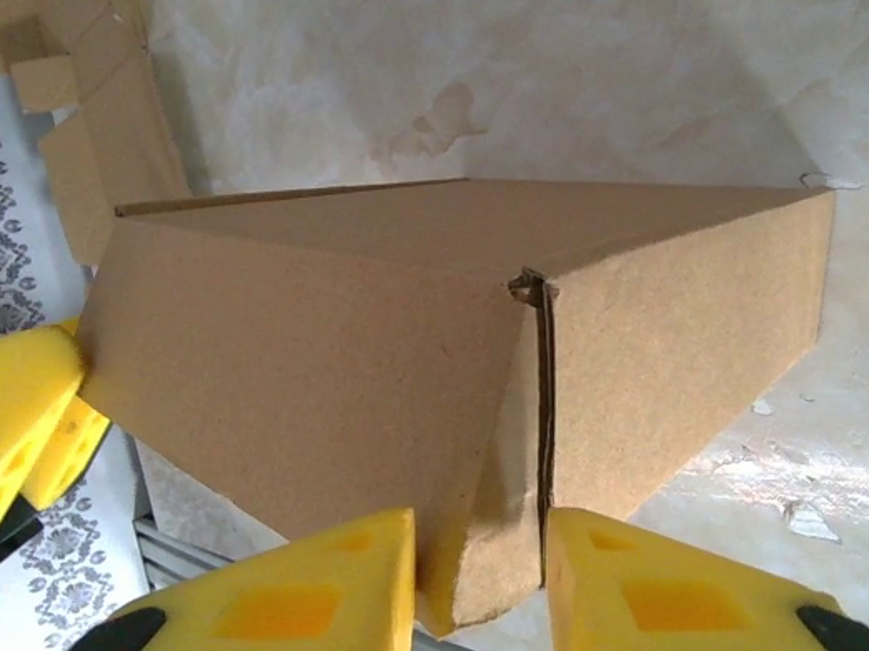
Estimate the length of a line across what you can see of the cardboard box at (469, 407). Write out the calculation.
Actual size ≈ 17.6 cm
Edge pixels: (83, 396), (734, 415)
Size in the image = √((734 − 83)² + (415 − 396)²) = 651 px
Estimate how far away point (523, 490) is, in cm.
9.9
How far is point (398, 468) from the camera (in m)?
0.10
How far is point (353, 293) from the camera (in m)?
0.12
